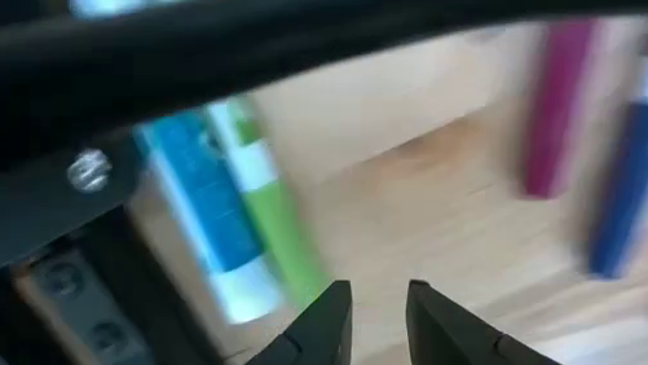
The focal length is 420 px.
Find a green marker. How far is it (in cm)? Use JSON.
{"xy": [229, 117], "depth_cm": 10.8}
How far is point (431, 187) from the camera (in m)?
0.120
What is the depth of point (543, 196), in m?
0.113
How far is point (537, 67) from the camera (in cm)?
10.6
